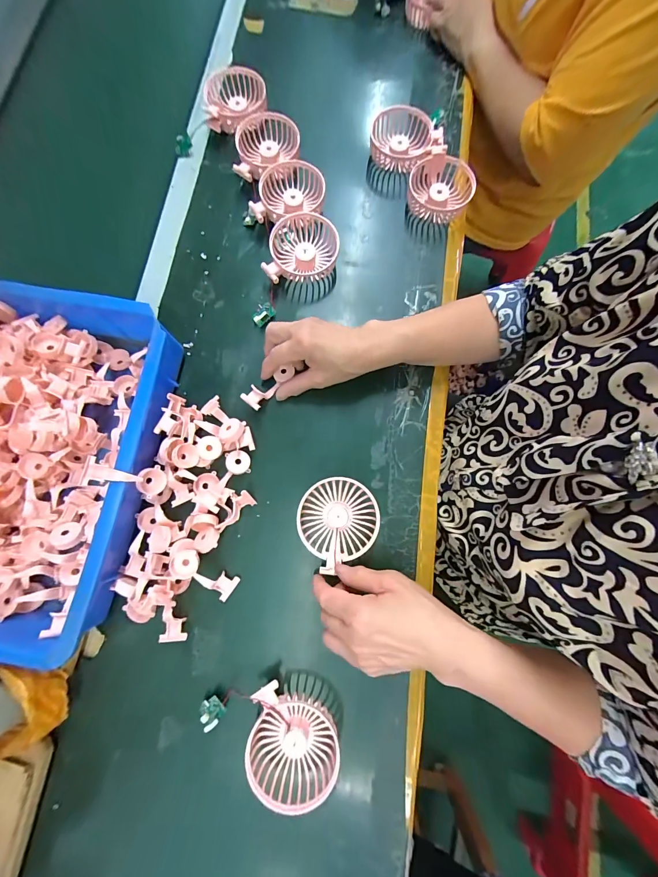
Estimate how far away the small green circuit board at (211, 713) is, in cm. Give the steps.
Opposite edges: (223, 701), (203, 731)
Actual size ≈ 3.8 cm
Size in the image = √((223 − 203)² + (731 − 701)²) = 36 px
Focal length ≈ 320 px
Depth = focal length × actual size ÷ size in the image = 320 × 3.8 ÷ 36 = 33.8 cm
